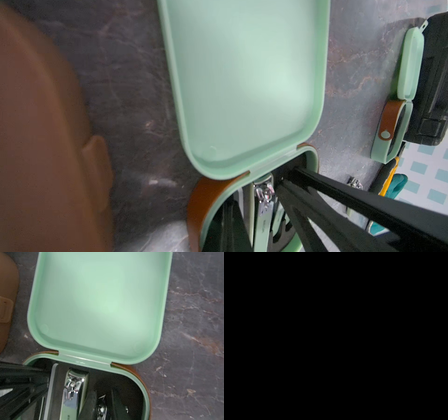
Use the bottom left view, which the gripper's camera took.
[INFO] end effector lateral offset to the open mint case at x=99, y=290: 0.2 inches left
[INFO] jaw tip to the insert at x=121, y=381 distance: 0.8 inches
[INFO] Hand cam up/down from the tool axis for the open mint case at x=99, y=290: Up
